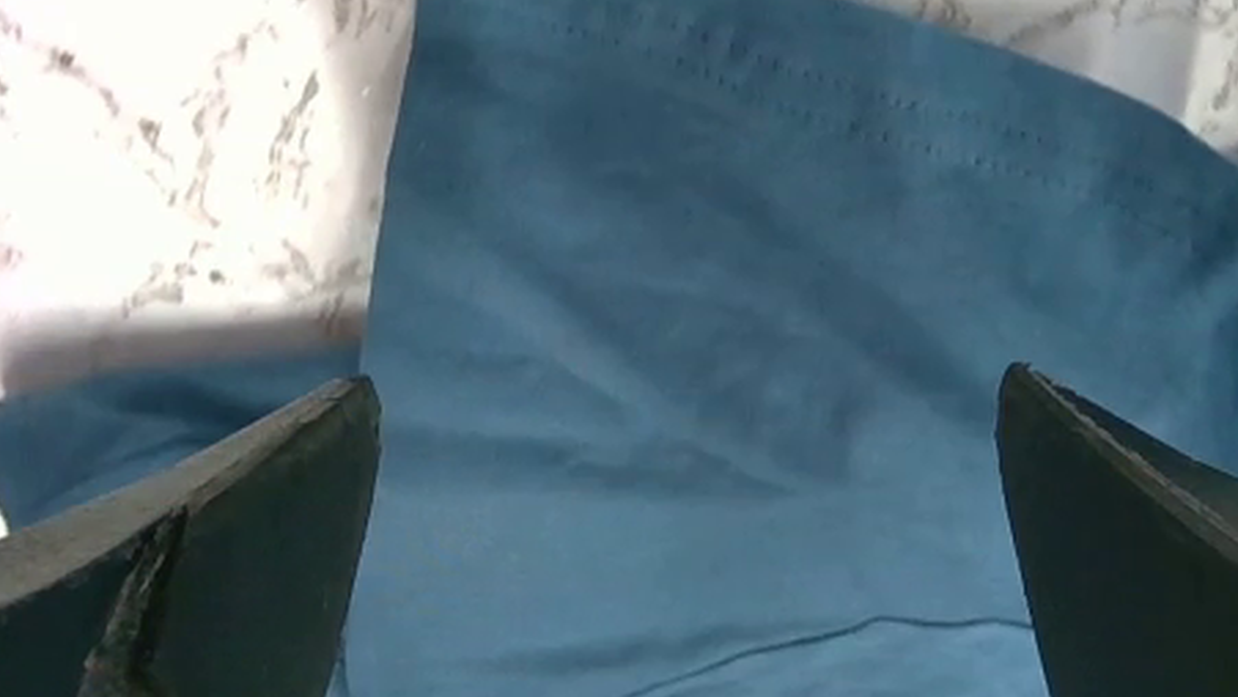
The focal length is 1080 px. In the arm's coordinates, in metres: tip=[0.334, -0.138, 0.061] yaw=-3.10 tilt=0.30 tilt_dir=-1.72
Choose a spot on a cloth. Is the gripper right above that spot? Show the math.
Cloth: pixel (731, 234)
Going straight down, the gripper lands at: (671, 241)
Gap right in the picture: about 0.010 m
Gap up in the picture: about 0.001 m
Picture right, in the arm's axes = (cos(yaw), sin(yaw)) = (cos(-3.10), sin(-3.10)) = (-0.999, -0.042)
Picture up, in the arm's axes = (-sin(yaw), cos(yaw)) = (0.042, -0.999)
Move = gap right * picture right + gap up * picture up = 0.010 * (-0.999, -0.042) + 0.001 * (0.042, -0.999) = (-0.010, -0.001) m
Target = tip + move = (0.334, -0.138) + (-0.010, -0.001) = (0.324, -0.139) m
Distance to move = sqrt((-0.010)^2 + (-0.001)^2) = 0.010 m
Lined up (within 0.02 m)? 0.010 < 0.02, so yes
